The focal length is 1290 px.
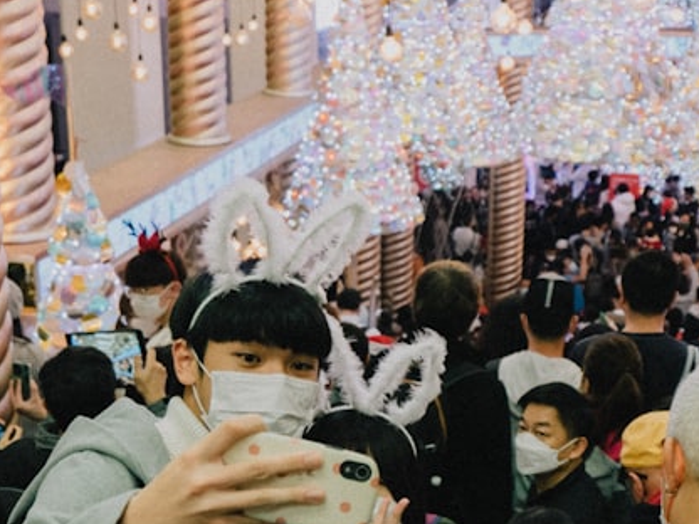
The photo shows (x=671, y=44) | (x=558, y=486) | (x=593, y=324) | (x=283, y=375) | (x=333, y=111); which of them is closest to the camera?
(x=283, y=375)

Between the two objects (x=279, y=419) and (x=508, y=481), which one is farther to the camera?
(x=508, y=481)

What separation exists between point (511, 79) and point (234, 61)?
3266 millimetres

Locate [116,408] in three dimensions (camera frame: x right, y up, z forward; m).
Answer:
(-0.28, -0.18, 1.59)

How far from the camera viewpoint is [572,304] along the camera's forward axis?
12.7 feet

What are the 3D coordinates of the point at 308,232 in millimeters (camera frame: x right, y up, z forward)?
(-52, 38, 1676)

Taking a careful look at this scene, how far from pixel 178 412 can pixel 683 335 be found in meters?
6.30

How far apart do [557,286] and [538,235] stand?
1010cm

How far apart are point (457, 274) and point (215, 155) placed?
5857 millimetres

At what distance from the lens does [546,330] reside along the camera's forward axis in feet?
12.7

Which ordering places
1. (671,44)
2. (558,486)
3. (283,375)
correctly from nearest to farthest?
(283,375) → (558,486) → (671,44)

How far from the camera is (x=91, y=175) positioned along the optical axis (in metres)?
9.68

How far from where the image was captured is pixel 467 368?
138 inches

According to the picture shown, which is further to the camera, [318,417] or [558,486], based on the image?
[558,486]

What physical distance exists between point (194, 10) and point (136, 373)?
7.05 m

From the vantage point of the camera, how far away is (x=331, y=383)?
1.87m

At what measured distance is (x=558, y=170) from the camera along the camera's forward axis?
17609 millimetres

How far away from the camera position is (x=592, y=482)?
3.14 meters

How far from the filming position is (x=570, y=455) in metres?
3.08

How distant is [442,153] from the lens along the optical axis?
9.65 m

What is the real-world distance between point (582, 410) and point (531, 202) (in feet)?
43.6

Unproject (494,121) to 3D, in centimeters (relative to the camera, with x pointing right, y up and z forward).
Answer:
(112, 107, 987)

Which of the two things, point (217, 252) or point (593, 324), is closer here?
point (217, 252)
